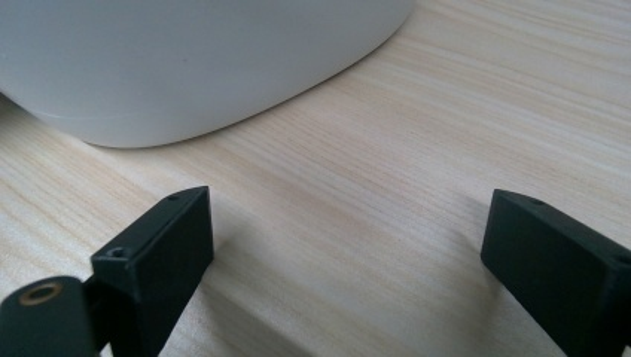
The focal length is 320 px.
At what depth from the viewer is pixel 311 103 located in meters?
0.13

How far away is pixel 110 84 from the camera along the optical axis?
8.9 centimetres

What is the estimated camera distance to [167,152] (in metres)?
0.12

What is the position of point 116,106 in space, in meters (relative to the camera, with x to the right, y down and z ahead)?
(-0.059, -0.022, 0.096)

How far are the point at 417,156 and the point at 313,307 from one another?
0.06 metres

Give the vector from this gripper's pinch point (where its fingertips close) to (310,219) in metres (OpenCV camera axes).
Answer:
(-0.010, 0.005, -0.007)

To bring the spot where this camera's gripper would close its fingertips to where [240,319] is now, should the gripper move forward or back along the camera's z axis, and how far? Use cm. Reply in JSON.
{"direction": "back", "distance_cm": 2.2}

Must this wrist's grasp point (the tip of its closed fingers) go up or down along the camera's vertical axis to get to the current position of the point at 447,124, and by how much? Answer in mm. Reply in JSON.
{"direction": "up", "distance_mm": 29}

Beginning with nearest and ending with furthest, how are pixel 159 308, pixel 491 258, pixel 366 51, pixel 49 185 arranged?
pixel 159 308
pixel 491 258
pixel 49 185
pixel 366 51

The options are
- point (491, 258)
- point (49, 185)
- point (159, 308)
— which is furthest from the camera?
point (49, 185)

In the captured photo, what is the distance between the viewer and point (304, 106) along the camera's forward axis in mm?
128

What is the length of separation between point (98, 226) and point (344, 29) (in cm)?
10.8

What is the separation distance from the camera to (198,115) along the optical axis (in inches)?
4.28

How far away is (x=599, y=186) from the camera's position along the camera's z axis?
4.34 inches

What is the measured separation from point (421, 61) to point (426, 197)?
6.6 centimetres

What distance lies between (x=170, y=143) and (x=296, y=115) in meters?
0.05

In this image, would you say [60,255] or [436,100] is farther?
[436,100]

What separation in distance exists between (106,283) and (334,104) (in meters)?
0.10

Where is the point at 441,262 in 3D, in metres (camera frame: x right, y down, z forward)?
(0.039, 0.025, 0.098)

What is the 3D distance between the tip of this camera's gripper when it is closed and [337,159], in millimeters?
16

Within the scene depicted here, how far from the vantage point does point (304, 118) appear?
12.5 centimetres

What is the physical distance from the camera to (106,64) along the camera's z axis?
8.4cm

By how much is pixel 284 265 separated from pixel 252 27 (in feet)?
0.23

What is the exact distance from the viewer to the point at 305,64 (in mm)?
117

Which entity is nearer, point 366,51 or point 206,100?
point 206,100

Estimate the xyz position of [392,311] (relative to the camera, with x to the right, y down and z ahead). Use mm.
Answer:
(22, 38, 92)

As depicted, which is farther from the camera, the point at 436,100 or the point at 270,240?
the point at 436,100
